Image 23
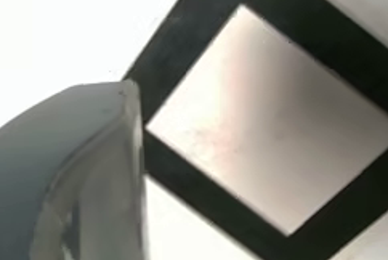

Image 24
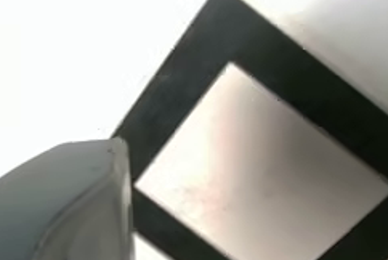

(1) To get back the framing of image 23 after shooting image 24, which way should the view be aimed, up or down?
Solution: down
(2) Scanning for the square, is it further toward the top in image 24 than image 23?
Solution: no
